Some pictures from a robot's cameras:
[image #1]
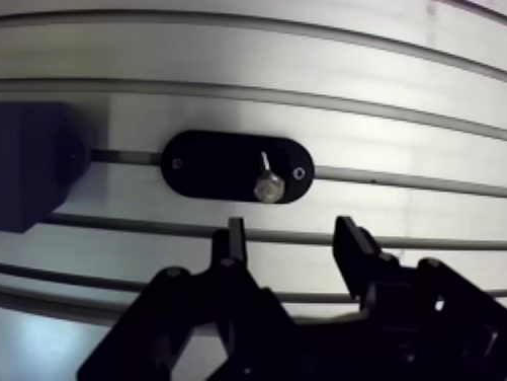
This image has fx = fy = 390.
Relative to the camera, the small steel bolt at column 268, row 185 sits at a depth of 0.218 m.
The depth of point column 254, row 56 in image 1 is 0.253 m.
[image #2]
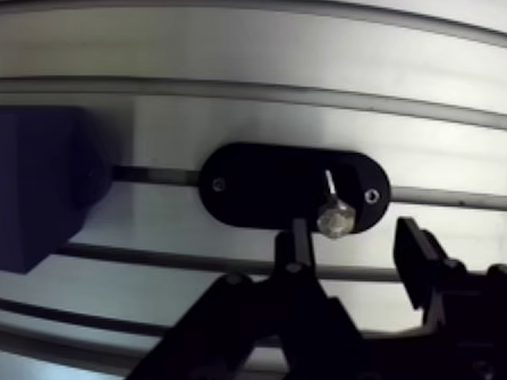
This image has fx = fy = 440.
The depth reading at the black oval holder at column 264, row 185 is 0.228 m.
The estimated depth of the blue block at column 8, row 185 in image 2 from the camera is 0.172 m.
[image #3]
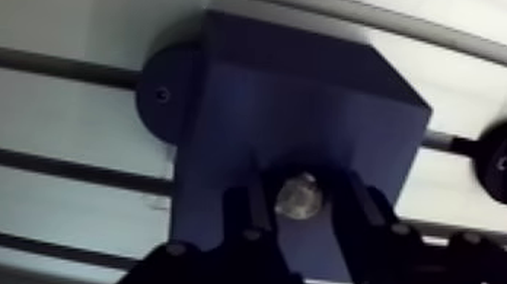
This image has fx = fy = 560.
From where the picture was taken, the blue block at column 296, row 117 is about 0.170 m away.
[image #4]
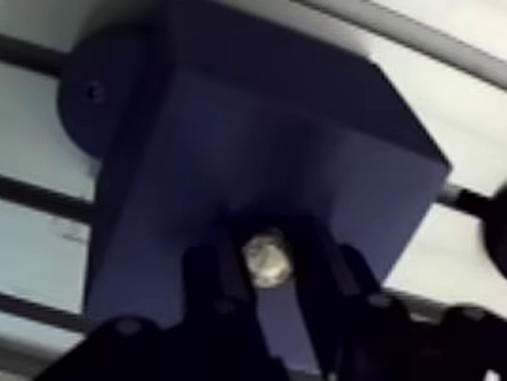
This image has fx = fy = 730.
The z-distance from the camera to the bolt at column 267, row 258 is 0.176 m.
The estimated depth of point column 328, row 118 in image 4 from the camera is 0.171 m.
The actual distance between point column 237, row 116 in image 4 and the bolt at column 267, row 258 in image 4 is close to 0.035 m.
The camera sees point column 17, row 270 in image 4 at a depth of 0.262 m.
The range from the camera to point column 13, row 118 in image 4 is 0.234 m.
